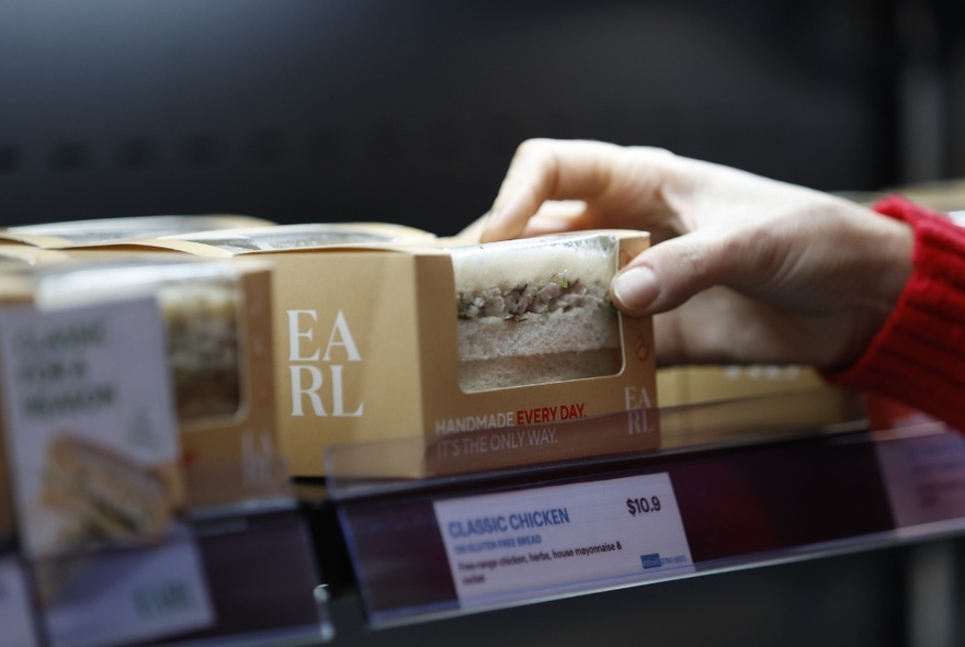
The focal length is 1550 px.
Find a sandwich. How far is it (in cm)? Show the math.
Position in the image: (535, 311)
Opposite edges: (458, 338), (614, 272)
Size in the image = sqrt((614 - 458)^2 + (338 - 272)^2) = 169 px
Actual size ≈ 8.1 cm
Depth = focal length * actual size / size in the image = 1550 * 8.1 / 169 = 74.3 cm
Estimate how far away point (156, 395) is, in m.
0.61
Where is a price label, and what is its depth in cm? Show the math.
Position in the image: (564, 537)
Opposite edges: (447, 551), (682, 526)
Size in the image = sqrt((682 - 447)^2 + (551 - 526)^2) = 236 px
Actual size ≈ 10.3 cm
Depth = focal length * actual size / size in the image = 1550 * 10.3 / 236 = 67.6 cm
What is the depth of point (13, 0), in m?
0.96
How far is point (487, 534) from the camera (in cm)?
66.5
